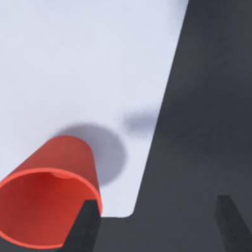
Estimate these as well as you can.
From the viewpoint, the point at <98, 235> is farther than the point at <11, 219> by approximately 11.5 centimetres.
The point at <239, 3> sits 18.6 centimetres from the camera.
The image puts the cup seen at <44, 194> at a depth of 21.6 centimetres.
